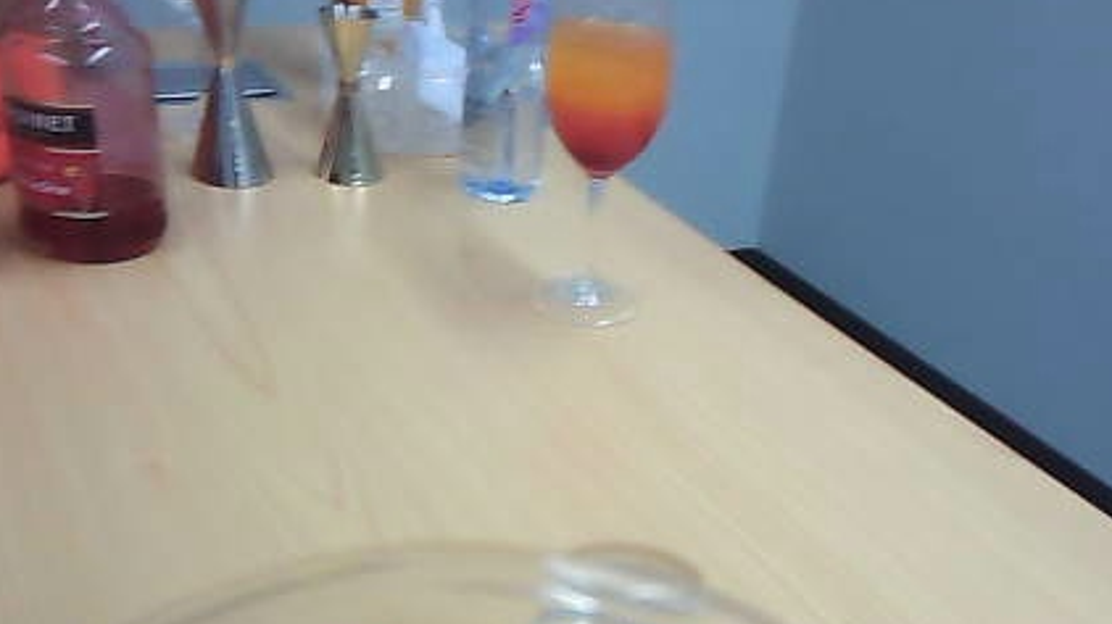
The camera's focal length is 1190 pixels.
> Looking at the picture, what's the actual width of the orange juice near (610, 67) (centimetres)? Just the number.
7
